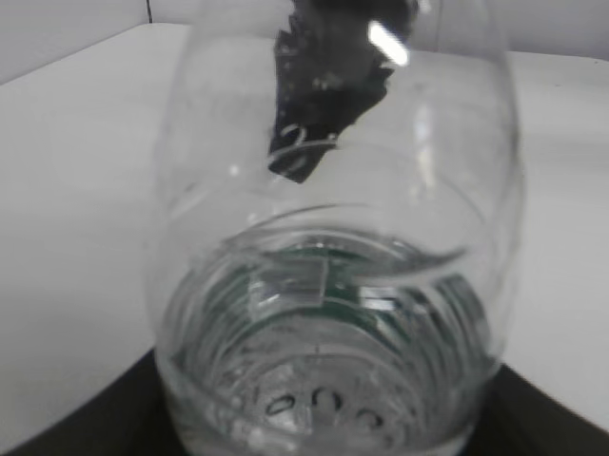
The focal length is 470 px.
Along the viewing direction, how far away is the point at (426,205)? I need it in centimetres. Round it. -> Approx. 28 centimetres.
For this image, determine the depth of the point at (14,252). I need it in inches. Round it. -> Approx. 9 inches.
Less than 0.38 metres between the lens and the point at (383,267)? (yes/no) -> Yes.
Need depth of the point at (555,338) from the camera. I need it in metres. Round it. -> Approx. 0.20 metres.
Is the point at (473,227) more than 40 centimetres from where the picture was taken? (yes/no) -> No.
